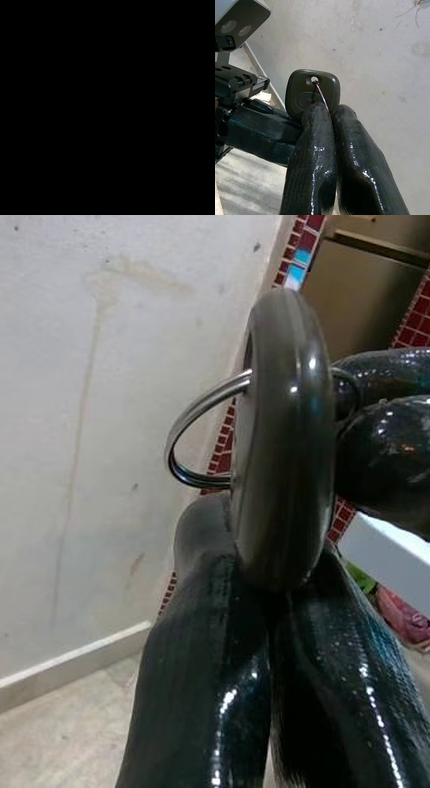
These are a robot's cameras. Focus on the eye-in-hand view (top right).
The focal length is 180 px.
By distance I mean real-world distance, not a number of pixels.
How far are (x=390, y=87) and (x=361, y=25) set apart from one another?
0.31 metres

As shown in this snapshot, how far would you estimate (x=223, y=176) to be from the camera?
92.5cm

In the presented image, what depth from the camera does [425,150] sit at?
609 mm

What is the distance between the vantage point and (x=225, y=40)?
117mm

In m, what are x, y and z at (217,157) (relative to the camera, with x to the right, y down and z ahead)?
(-0.072, 0.034, 0.125)

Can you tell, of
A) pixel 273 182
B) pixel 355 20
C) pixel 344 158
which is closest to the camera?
pixel 344 158

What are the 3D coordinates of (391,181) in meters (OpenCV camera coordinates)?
(0.022, 0.024, 0.059)

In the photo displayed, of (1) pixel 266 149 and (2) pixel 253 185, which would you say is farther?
(2) pixel 253 185

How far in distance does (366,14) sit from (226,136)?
0.79 metres

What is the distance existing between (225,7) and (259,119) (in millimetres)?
64

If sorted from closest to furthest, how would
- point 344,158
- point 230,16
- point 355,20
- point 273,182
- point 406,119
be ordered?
point 344,158, point 230,16, point 406,119, point 355,20, point 273,182

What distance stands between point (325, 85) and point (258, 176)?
3.306 feet

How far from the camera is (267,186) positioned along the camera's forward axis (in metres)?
0.95

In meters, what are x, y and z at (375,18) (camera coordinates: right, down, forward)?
(0.211, -0.354, 0.717)

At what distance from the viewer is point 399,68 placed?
65.7 centimetres

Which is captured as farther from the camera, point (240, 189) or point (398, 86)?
point (240, 189)

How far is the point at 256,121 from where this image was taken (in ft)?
0.37

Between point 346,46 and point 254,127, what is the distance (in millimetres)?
809

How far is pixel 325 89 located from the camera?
116 millimetres

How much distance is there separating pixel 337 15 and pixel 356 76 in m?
0.32

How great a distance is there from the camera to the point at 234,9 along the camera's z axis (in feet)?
0.31

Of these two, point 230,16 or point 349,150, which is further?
point 230,16

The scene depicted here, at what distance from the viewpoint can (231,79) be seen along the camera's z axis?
0.11m
